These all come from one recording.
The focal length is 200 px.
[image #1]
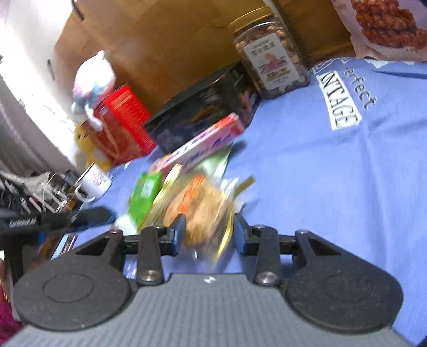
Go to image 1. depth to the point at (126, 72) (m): 0.484
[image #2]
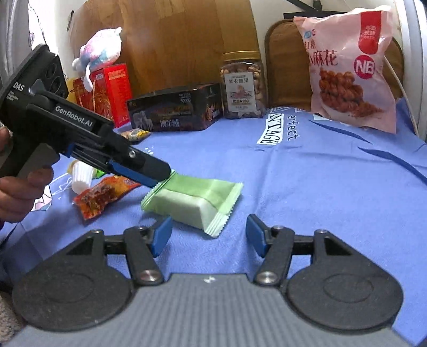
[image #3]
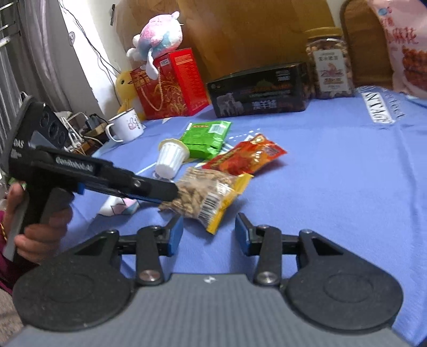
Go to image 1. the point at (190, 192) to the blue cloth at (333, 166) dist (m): 0.118
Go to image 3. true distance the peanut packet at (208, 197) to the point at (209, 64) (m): 0.524
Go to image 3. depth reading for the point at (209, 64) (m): 0.548
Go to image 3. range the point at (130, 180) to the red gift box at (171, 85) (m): 0.437
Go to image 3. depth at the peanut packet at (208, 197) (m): 0.158
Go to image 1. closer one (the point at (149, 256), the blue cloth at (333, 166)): point at (149, 256)
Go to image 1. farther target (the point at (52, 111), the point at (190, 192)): point at (52, 111)
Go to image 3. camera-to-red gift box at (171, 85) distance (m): 0.512
